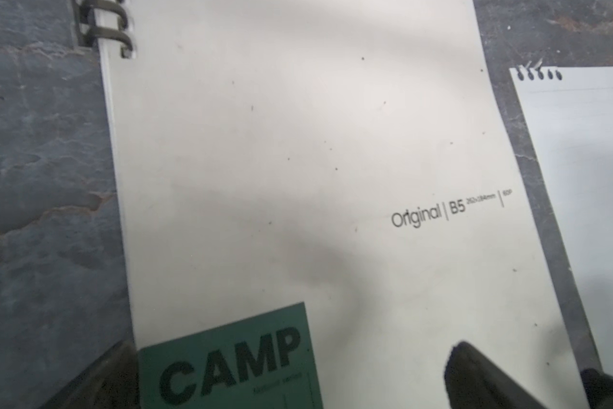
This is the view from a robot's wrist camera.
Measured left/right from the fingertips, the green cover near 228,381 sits 2.1 centimetres to the left.
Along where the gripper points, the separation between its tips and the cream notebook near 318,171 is 5.4 centimetres.
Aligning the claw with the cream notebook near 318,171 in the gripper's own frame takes 0.9 centimetres to the right and 2.8 centimetres up.
